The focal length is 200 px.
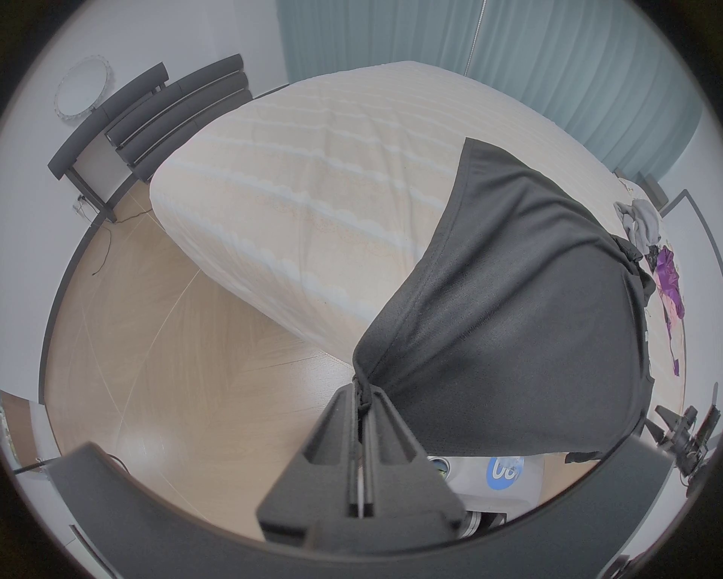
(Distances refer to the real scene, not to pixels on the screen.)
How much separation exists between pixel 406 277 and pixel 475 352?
91mm

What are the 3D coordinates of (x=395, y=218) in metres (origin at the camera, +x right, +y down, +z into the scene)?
(0.035, -0.072, 0.191)

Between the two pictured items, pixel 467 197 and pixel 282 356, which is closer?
pixel 467 197

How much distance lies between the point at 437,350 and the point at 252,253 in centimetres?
20.1

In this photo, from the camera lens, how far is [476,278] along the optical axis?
164 millimetres

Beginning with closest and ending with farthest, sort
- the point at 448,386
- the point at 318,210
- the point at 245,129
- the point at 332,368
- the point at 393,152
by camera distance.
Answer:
the point at 448,386 → the point at 318,210 → the point at 393,152 → the point at 245,129 → the point at 332,368

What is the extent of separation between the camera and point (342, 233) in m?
0.184

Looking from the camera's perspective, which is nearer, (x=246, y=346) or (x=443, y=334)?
(x=443, y=334)

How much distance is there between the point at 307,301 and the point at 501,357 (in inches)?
7.49

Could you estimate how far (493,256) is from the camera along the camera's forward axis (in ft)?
0.573

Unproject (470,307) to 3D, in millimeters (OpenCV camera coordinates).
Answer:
(96, 16, 156)

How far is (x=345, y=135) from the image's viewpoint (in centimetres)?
24.9

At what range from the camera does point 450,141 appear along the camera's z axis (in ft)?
0.856

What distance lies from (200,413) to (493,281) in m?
0.794

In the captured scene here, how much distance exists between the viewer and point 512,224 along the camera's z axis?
19.2 cm

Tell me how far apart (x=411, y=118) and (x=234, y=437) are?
0.900m

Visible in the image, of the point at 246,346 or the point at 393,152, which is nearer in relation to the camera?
the point at 393,152

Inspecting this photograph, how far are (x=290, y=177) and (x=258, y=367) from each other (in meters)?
0.525

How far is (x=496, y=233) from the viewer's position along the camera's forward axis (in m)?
0.185

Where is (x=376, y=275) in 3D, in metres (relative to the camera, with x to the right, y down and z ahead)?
(0.014, -0.012, 0.170)

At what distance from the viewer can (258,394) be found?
48.4 cm

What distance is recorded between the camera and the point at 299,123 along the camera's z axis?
0.266 m

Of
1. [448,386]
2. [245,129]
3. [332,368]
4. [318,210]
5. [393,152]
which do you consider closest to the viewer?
[448,386]
